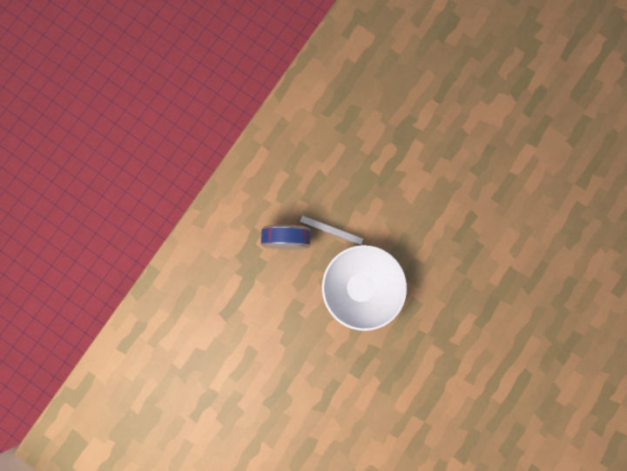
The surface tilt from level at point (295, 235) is 26 degrees.
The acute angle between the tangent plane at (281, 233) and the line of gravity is 83 degrees.
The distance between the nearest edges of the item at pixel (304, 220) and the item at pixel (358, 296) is 2.6 cm.
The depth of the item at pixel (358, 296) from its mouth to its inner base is 5.9 cm.
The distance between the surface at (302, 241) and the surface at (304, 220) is 7.0 cm.
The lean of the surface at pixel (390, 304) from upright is 34 degrees.
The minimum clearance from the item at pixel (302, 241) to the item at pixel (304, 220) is 1.1 cm.
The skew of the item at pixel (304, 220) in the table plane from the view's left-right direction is 21 degrees.
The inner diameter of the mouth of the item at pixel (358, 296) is 13.4 cm.
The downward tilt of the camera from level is 84 degrees.
